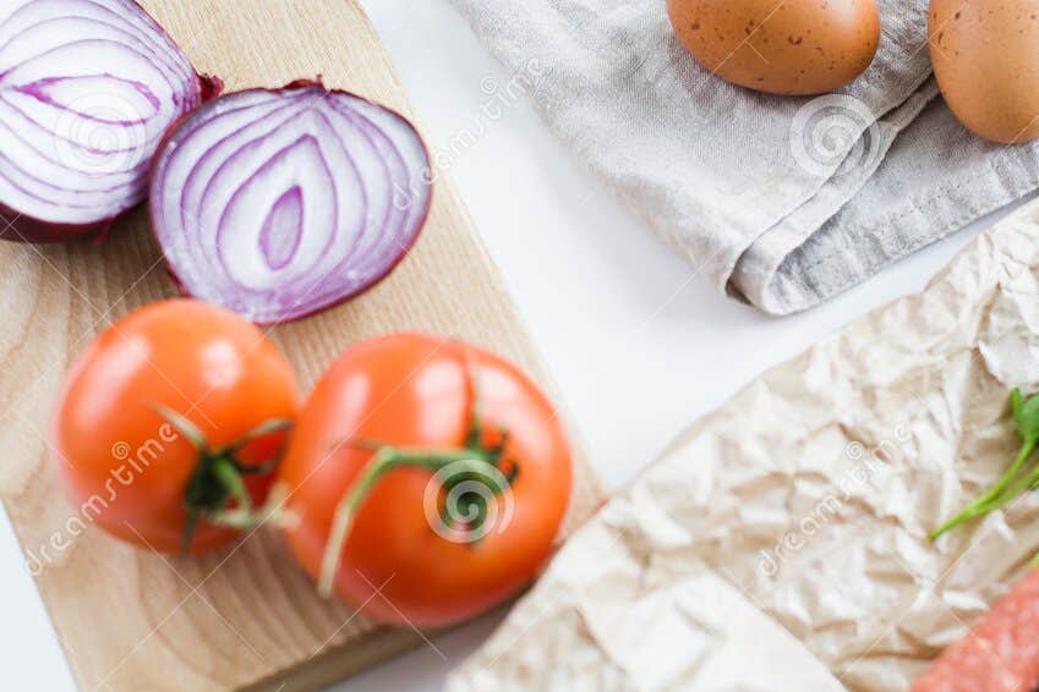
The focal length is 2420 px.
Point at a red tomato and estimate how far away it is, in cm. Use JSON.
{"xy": [425, 479], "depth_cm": 50.7}
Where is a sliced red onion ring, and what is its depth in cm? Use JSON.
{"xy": [288, 198], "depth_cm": 56.8}
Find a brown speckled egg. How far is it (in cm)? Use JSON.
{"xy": [1016, 28], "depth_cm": 57.3}
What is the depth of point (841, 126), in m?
0.600
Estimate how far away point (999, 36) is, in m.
0.574
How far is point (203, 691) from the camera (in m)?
0.535
